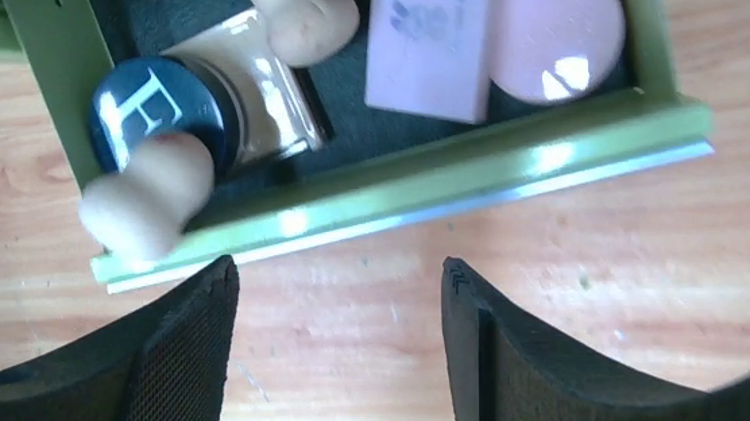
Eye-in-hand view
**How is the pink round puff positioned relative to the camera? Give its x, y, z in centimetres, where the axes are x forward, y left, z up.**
[22.0, -7.4, 6.4]

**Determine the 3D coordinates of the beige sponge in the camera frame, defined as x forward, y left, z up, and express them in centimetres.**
[22.3, 2.4, 7.5]

